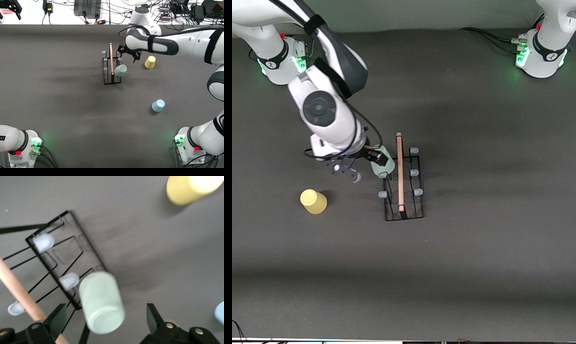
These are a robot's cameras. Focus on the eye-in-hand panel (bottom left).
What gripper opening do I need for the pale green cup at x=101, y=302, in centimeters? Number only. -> 6.0
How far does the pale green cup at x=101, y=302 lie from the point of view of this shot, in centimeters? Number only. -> 18.5
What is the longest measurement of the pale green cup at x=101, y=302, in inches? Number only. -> 3.7
